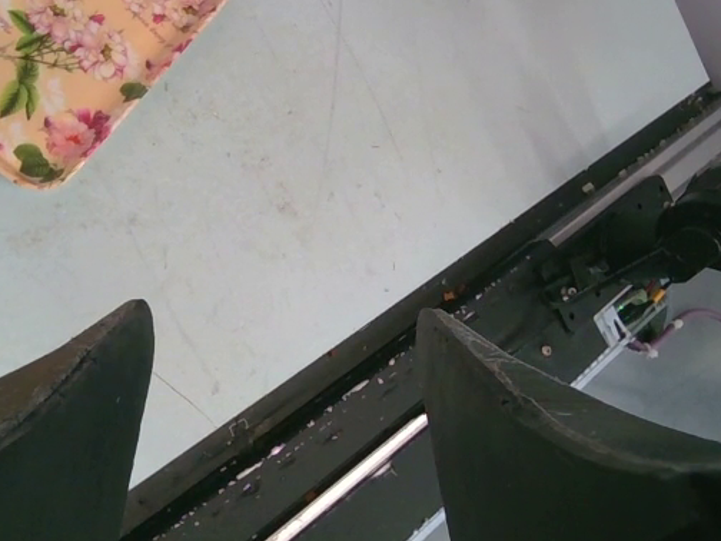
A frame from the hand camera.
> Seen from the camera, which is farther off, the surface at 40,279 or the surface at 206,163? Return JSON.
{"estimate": "surface at 206,163"}
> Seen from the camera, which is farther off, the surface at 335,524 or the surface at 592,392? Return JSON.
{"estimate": "surface at 592,392"}
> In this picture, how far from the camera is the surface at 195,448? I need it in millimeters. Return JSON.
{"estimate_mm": 400}
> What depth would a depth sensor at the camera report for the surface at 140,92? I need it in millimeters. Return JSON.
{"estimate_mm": 383}
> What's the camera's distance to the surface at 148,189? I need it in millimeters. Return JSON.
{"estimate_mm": 395}
